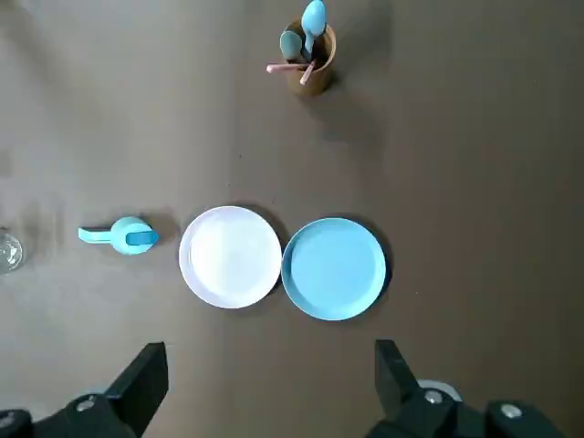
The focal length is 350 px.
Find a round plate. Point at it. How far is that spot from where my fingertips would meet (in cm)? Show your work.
Where the fingertips would meet: at (273, 344), depth ≈ 15.6 cm
Round plate: at (230, 253), depth ≈ 64.1 cm
Ahead = object depth − fingertip depth = 64.1 − 15.6 = 48.5 cm
Right of the fingertips ≈ -10.5 cm
Down from the fingertips ≈ 0.5 cm
Straight-line distance = √(ahead² + right² + down²) = √(48.5² + (-10.5)² + 0.5²) = 49.6 cm
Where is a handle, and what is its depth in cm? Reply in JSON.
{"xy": [88, 236], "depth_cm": 60.1}
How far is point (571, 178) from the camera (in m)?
0.612
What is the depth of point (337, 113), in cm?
61.8
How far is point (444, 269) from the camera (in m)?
0.632
